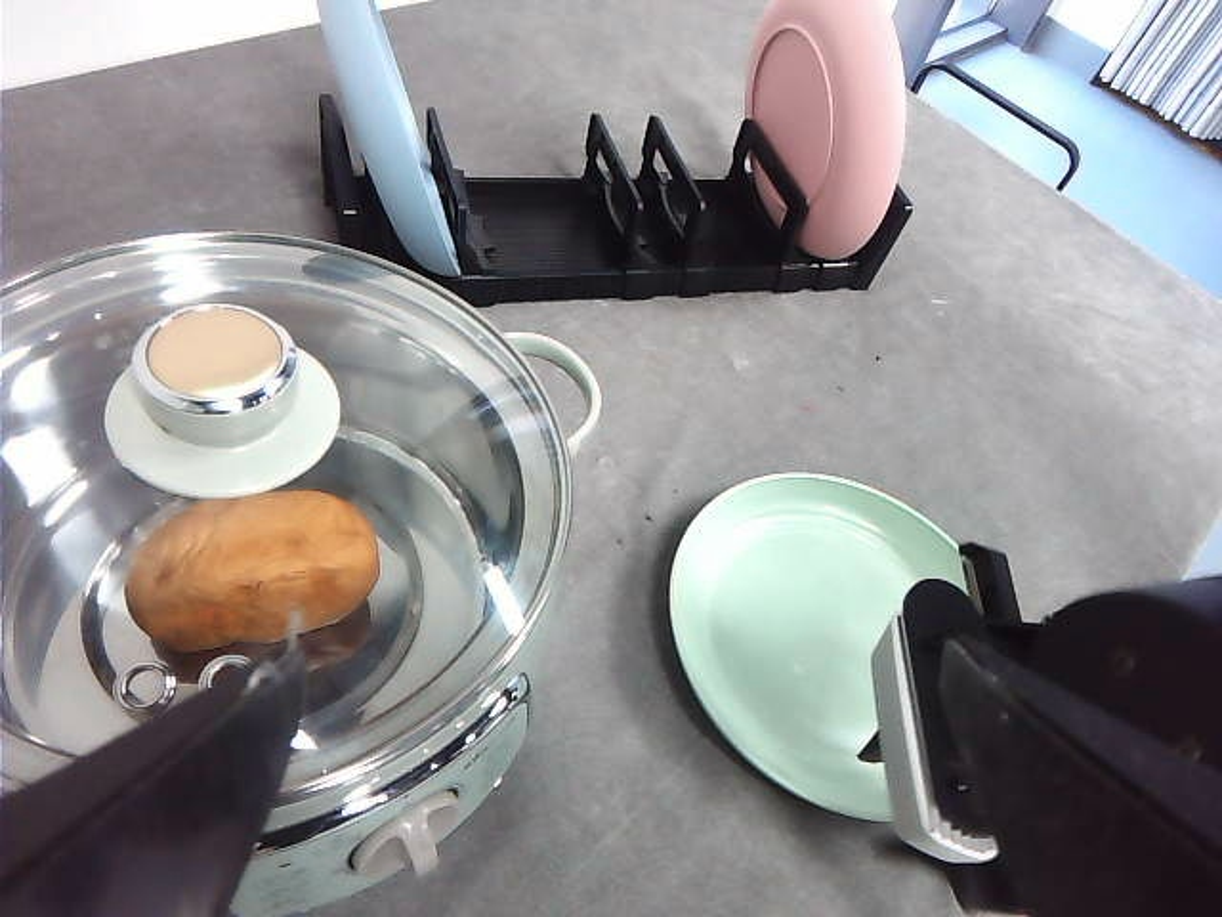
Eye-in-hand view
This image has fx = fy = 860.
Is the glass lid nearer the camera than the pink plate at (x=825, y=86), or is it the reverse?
the glass lid

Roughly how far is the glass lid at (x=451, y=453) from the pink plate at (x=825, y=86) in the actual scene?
34.8 cm

